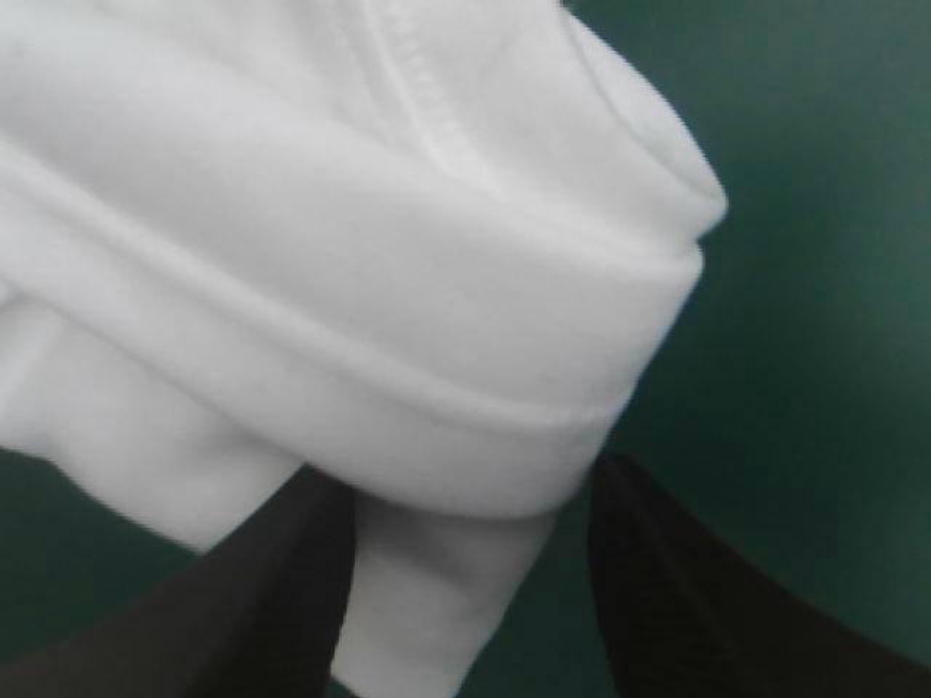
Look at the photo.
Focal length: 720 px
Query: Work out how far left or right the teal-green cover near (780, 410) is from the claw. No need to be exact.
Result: About 5 centimetres right, I think.
